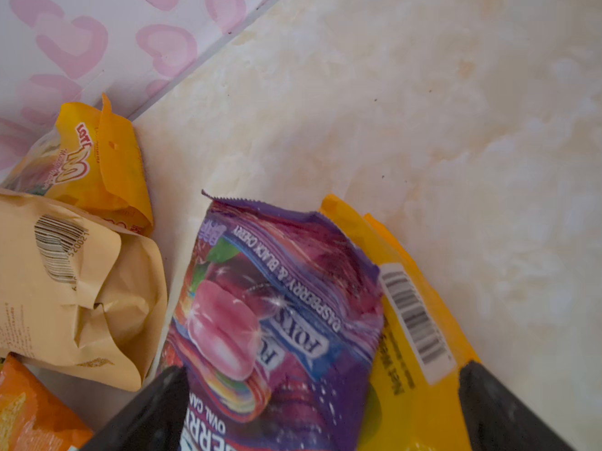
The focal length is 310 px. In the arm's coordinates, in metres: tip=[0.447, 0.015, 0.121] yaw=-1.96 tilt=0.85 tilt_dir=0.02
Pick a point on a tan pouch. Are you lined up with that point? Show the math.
Tan pouch: pixel (19, 282)
Going straight down, the gripper lands at: (347, 367)
Offset right in the image ≈ -0.268 m
Offset up in the image ≈ 0.040 m
Image right, in the arm's axes = (cos(yaw), sin(yaw)) = (cos(-1.96), sin(-1.96)) = (-0.379, -0.925)
Image up, in the arm's axes = (-sin(yaw), cos(yaw)) = (0.925, -0.379)
Move = offset right × image right + offset up × image up = -0.268 × (-0.379, -0.925) + 0.040 × (0.925, -0.379) = (0.139, 0.233) m
Goal = tip + move = (0.447, 0.015) + (0.139, 0.233) = (0.586, 0.248) m
Distance to move = √(0.139² + 0.233²) = 0.271 m
Lined up (within 0.02 m)? 0.271 ≥ 0.02, so no
